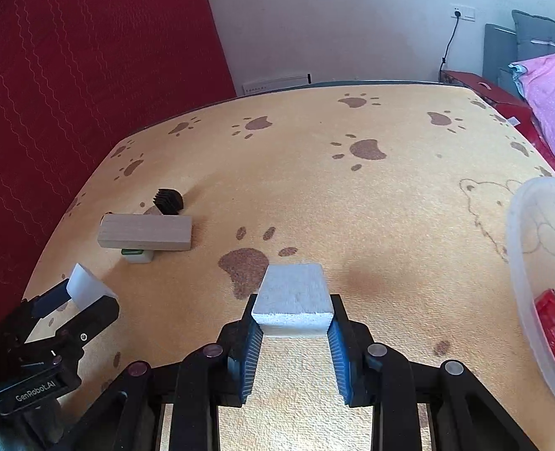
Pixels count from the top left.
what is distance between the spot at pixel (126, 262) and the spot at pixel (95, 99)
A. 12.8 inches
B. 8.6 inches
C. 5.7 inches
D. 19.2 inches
D
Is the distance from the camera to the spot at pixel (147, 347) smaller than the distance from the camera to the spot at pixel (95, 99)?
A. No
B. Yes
B
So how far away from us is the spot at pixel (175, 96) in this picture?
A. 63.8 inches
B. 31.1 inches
B
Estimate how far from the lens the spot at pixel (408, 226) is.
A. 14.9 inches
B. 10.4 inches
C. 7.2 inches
C
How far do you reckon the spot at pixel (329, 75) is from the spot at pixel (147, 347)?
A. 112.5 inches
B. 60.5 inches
B
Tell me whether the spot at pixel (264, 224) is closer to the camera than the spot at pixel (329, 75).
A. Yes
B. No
A
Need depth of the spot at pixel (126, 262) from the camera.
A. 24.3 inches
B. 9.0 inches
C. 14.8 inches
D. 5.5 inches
B
